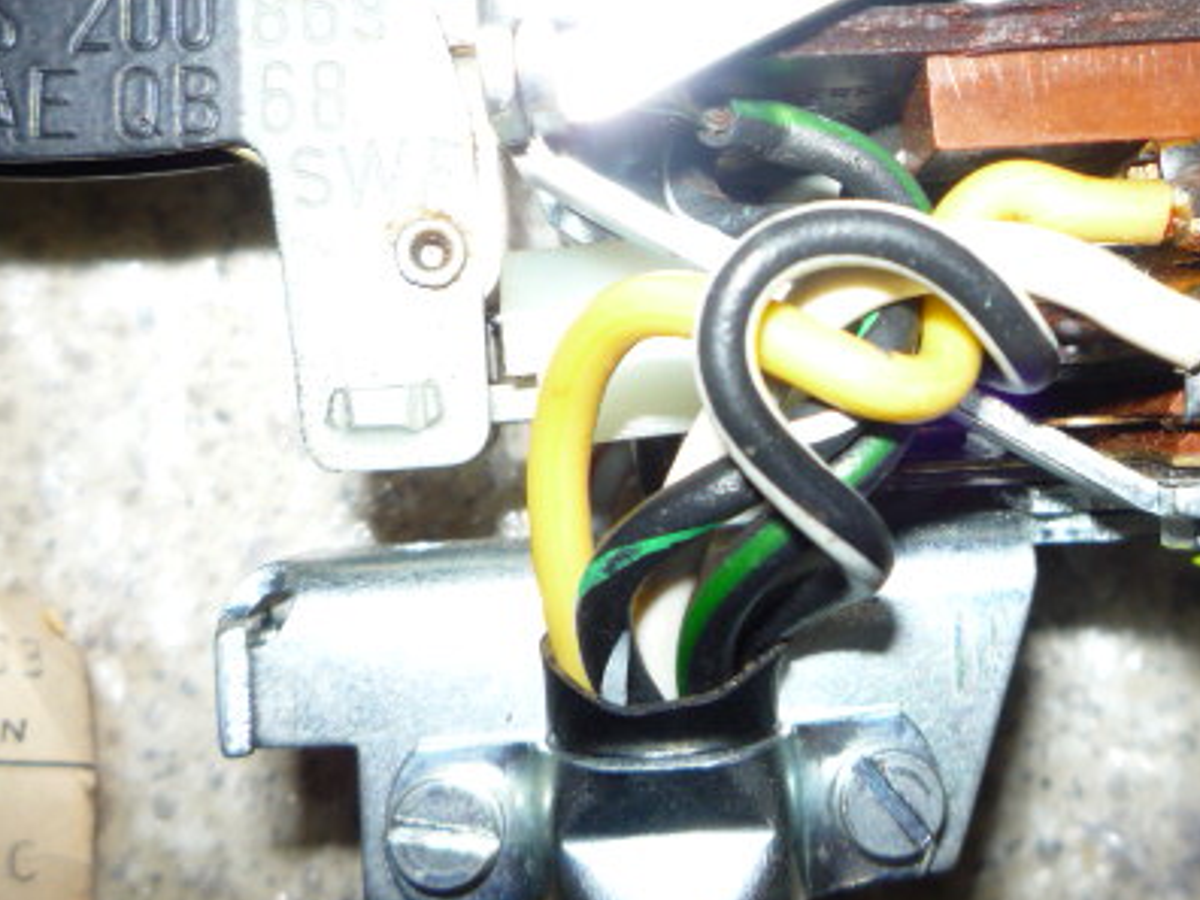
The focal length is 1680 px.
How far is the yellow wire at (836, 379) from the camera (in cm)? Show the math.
Endpoints: (528, 549), (1199, 304)
Real span ≈ 3.6 cm
Span in pixels = √((1199 − 528)² + (549 − 304)²) = 714 px
Depth = focal length × real span / span in pixels = 1680 × 3.6 / 714 = 8.5 cm
